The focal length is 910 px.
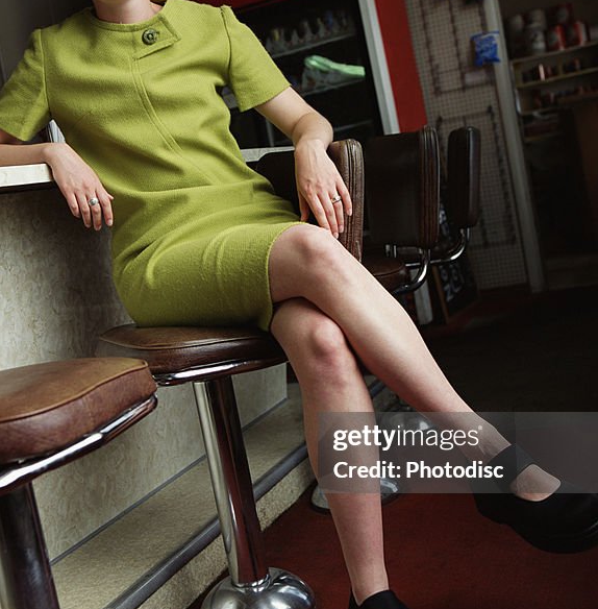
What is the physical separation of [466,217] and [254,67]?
3.25 ft

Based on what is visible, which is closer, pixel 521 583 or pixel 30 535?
pixel 30 535

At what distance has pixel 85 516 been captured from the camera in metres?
2.01

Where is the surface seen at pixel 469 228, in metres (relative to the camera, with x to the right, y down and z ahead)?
(0.48, -0.21, 2.62)

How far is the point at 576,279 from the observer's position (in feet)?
19.7

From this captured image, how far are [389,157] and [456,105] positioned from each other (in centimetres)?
333

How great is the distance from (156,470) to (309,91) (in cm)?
307

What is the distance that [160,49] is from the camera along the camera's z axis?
1729 mm

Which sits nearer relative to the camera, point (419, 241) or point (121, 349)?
point (121, 349)

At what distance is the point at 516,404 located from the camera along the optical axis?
118 inches

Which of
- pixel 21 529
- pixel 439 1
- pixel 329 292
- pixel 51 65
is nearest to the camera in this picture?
pixel 21 529

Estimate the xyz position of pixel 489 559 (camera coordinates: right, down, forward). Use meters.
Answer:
(0.37, 0.50, 1.86)

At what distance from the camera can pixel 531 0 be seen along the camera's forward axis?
31.1 ft

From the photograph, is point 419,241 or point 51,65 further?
point 419,241

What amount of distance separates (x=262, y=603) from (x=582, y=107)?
296 inches

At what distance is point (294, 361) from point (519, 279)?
4.37 metres

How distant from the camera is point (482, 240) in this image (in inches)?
223

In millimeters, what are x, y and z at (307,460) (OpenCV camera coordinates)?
(22, 428, 2532)

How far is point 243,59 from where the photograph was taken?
1826 mm

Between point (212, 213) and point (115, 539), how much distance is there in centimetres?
80

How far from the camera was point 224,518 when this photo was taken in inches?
68.5

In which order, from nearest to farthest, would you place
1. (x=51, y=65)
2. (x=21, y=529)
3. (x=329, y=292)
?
1. (x=21, y=529)
2. (x=329, y=292)
3. (x=51, y=65)

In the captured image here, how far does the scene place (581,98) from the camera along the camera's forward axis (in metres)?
8.62
